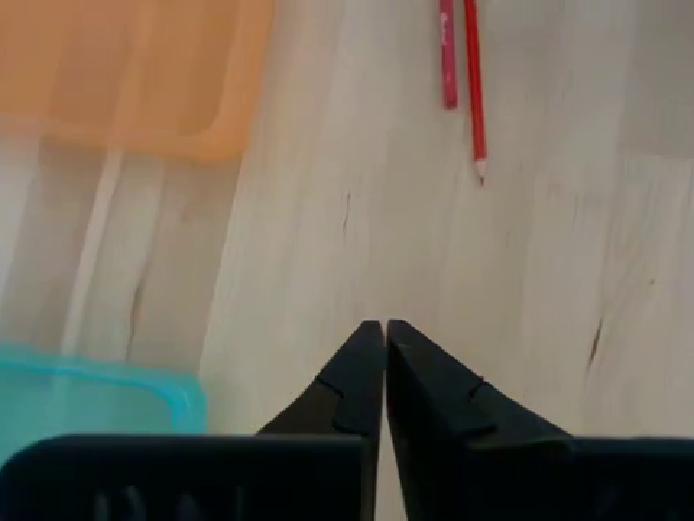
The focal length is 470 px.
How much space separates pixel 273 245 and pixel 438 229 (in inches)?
4.15

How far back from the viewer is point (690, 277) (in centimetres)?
28.6

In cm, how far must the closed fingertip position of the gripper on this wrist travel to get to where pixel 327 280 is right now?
19.0

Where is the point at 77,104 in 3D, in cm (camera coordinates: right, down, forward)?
(-18.5, -10.7, 31.8)

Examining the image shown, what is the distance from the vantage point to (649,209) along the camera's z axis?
0.291 metres

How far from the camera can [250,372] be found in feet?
0.966

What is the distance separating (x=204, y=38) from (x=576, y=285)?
0.292 metres

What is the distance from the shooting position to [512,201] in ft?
0.971

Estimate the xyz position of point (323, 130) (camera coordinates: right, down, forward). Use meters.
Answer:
(-0.016, -0.085, 0.307)

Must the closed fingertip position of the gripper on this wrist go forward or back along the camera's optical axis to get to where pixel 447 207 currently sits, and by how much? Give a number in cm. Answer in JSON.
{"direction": "forward", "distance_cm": 18.8}

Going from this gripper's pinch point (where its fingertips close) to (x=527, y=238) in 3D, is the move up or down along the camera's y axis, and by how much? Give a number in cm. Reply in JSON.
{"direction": "up", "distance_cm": 3.4}

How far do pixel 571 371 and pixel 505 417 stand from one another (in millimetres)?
255

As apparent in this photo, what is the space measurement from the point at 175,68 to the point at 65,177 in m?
0.105

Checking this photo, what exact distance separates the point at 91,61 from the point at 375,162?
0.209 meters

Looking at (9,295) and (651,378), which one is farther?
(9,295)

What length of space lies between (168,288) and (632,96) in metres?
0.322

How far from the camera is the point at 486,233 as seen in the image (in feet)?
0.968

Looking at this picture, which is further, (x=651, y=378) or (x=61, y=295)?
(x=61, y=295)

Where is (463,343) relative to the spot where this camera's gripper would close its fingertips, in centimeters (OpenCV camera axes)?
(6.3, 3.1, 18.0)

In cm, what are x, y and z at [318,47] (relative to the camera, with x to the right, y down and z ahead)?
(-1.9, -14.2, 31.3)

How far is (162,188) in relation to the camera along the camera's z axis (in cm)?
30.9

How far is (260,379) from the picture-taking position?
0.963 feet

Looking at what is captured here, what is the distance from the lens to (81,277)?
0.306 metres

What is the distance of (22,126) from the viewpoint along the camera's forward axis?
318 millimetres
